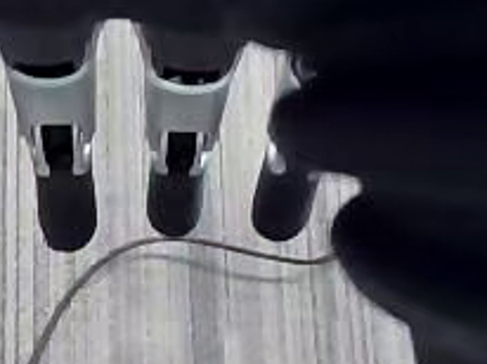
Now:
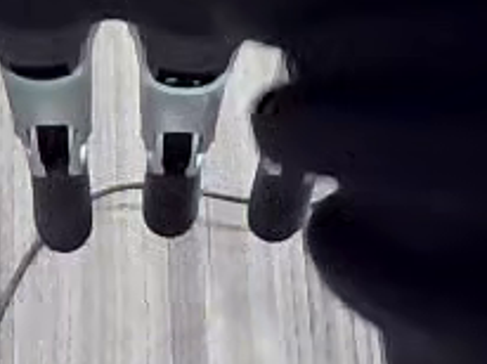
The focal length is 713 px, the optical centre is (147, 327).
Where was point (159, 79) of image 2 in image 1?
on the gripper
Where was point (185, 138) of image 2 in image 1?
on the gripper
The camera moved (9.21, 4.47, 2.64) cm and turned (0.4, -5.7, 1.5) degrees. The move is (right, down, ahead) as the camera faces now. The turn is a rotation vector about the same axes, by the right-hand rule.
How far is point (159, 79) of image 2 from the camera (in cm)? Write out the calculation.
Match in image 1: it moves with the camera, so can't triangulate
Depth ≈ 14.7 cm
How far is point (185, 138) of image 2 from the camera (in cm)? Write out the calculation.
Match in image 1: it moves with the camera, so can't triangulate
Depth ≈ 16.3 cm
